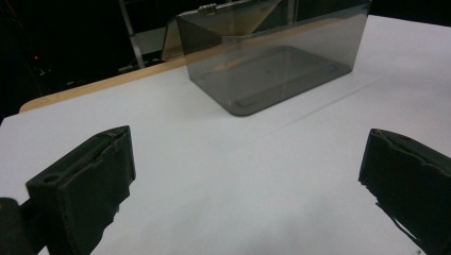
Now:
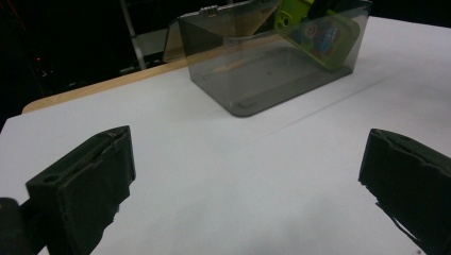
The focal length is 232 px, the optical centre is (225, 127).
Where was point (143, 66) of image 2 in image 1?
[141, 65]
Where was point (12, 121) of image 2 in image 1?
[9, 120]
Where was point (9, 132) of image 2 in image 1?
[6, 131]
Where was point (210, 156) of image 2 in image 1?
[209, 156]
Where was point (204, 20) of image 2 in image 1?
[203, 19]
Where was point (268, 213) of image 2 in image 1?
[268, 212]
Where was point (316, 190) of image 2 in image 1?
[316, 190]
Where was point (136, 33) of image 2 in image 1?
[135, 32]
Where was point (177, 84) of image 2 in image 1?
[175, 83]
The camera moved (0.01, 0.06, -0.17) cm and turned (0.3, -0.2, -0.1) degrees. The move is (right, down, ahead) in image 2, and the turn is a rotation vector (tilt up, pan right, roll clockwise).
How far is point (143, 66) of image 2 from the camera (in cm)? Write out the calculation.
Same point in image 1: (141, 65)
Lens distortion: small
With the camera's turn undone = (141, 65) rotated by (-0.3, 0.2, 0.1) degrees = (142, 66)
Parallax in x = 142 - 143 = -1 px, too small to triangulate
Depth ≈ 165.8 cm
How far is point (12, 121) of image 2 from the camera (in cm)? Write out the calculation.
Same point in image 1: (9, 120)
Lens distortion: small
With the camera's turn undone = (9, 120) rotated by (-0.3, 0.2, 0.1) degrees = (11, 121)
Parallax in x = 11 - 12 = -1 px, too small to triangulate
Depth ≈ 33.7 cm
